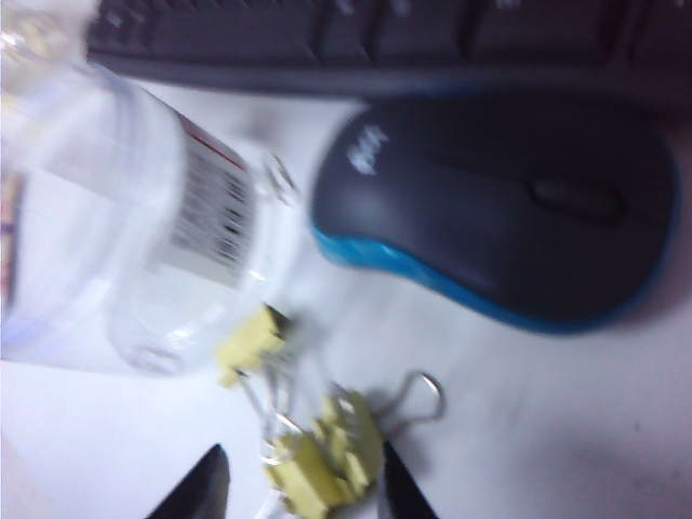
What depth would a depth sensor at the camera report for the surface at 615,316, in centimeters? 10.6
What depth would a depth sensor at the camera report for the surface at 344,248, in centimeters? 13.0
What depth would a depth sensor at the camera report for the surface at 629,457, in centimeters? 10.7
